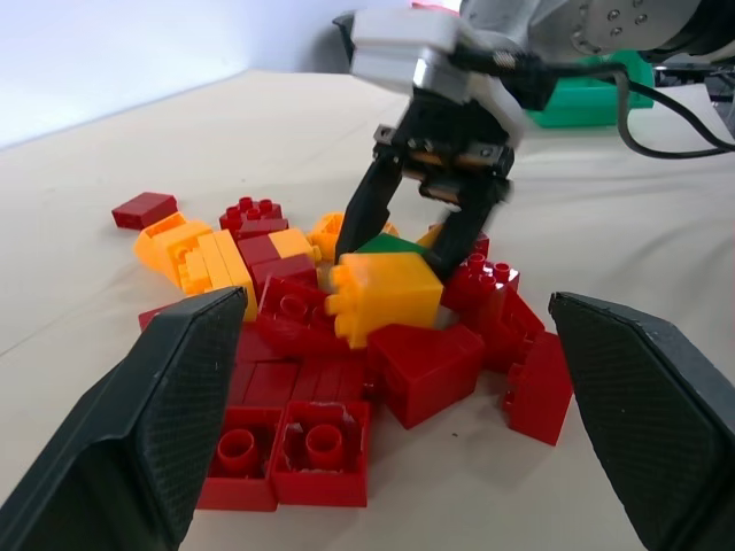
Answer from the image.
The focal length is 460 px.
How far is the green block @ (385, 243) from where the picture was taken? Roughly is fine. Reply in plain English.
231 mm.
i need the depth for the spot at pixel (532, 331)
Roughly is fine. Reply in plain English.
It's about 193 mm away.
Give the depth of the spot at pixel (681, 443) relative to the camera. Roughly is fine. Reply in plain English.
The spot at pixel (681, 443) sits about 62 mm away.
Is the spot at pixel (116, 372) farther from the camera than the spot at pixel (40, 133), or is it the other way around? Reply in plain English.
The spot at pixel (40, 133) is the farther one.
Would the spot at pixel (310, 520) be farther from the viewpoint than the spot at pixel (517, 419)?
nope
